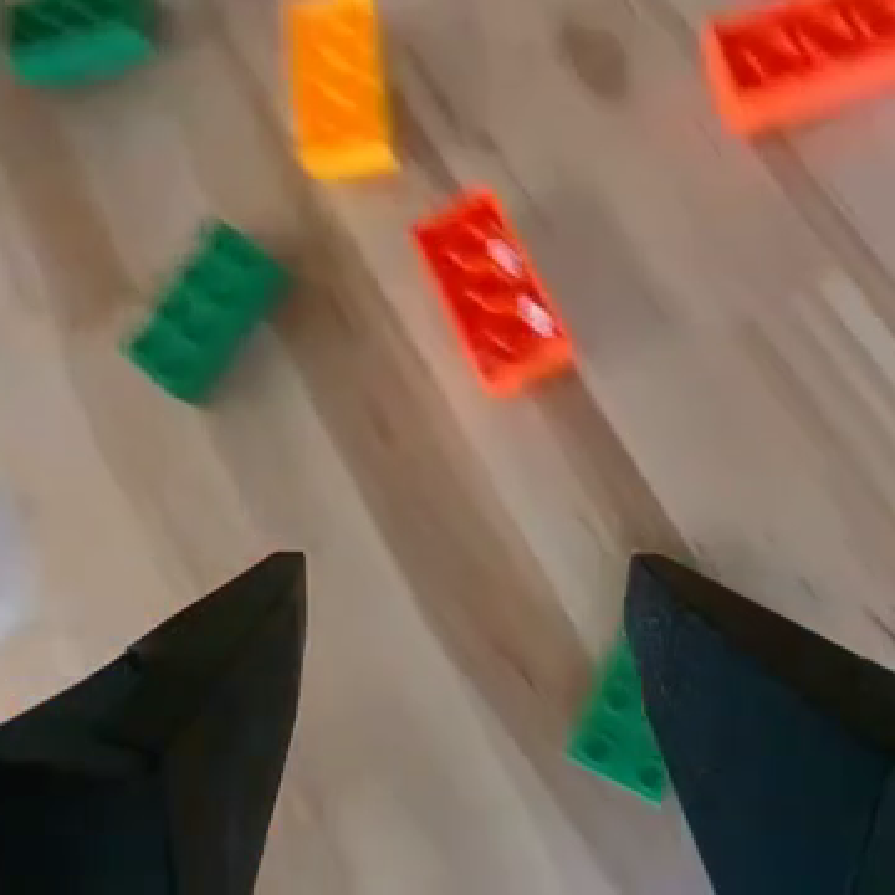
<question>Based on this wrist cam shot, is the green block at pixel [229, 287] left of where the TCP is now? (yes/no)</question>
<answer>yes</answer>
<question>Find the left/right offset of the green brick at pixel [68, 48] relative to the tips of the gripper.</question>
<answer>left: 6.0 inches</answer>
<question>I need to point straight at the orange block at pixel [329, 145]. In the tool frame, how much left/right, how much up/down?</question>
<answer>left: 1.5 inches and up: 2.4 inches</answer>
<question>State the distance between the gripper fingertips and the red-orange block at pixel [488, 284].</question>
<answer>6.8 inches</answer>
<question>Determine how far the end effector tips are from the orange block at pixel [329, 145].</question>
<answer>8.8 inches</answer>
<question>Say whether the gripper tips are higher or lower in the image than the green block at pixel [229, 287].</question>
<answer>lower</answer>
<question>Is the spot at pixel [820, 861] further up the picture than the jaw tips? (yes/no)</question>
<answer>no</answer>
